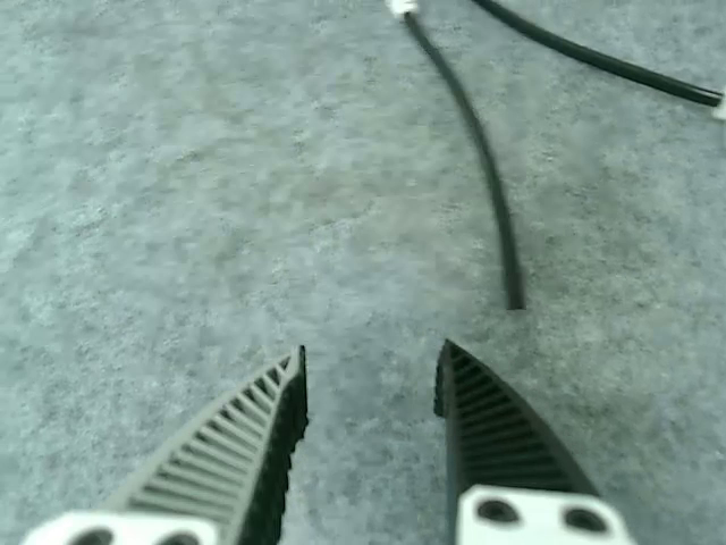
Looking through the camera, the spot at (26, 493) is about 16 cm away.
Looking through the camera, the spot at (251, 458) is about 9 cm away.
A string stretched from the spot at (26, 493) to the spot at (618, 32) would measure 26 cm.
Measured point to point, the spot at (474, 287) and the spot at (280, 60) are 12 cm apart.
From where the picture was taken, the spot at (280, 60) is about 21 cm away.
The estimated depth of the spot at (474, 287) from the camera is 17 cm.
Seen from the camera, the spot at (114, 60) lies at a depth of 21 cm.
